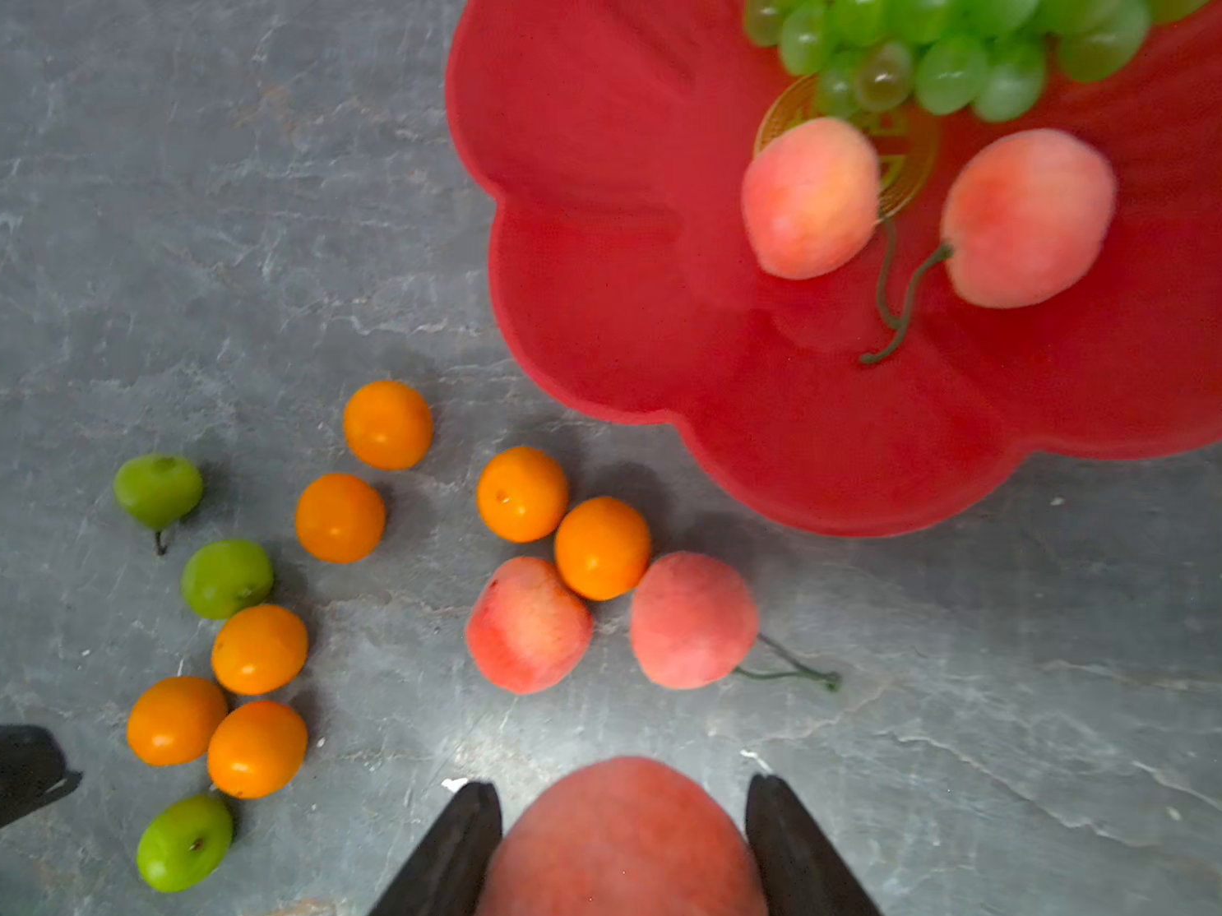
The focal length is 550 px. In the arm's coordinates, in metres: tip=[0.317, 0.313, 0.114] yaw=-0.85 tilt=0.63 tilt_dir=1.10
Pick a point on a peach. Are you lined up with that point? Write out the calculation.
Peach: pixel (618, 880)
Going straight down, the gripper lands at: (624, 807)
Error right in the picture ≈ 0.005 m
Error up in the picture ≈ 0.000 m
Picture right, in the arm's axes = (cos(yaw), sin(yaw)) = (cos(-0.85), sin(-0.85)) = (0.660, -0.751)
Picture up, in the arm's axes = (-sin(yaw), cos(yaw)) = (0.751, 0.660)
Move = error right * picture right + error up * picture up = 0.005 * (0.660, -0.751) + 0.000 * (0.751, 0.660) = (0.003, -0.004) m
New position = tip + move = (0.317, 0.313) + (0.003, -0.004) = (0.320, 0.309) m
Distance to move = sqrt(0.003^2 + (-0.004)^2) = 0.005 m
Lined up (within 0.02 m)? 0.005 < 0.02, so yes
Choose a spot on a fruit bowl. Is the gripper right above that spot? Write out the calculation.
Fruit bowl: pixel (618, 284)
Going straight down, the gripper lands at: (624, 807)
Error right in the picture ≈ -0.025 m
Error up in the picture ≈ 0.128 m
Picture right, in the arm's axes = (cos(yaw), sin(yaw)) = (cos(-0.85), sin(-0.85)) = (0.660, -0.751)
Picture up, in the arm's axes = (-sin(yaw), cos(yaw)) = (0.751, 0.660)
Move = error right * picture right + error up * picture up = -0.025 * (0.660, -0.751) + 0.128 * (0.751, 0.660) = (0.080, 0.103) m
New position = tip + move = (0.317, 0.313) + (0.080, 0.103) = (0.397, 0.416) m
Distance to move = sqrt(0.080^2 + 0.103^2) = 0.130 m
Lined up (within 0.02 m)? 0.130 >= 0.02, so no
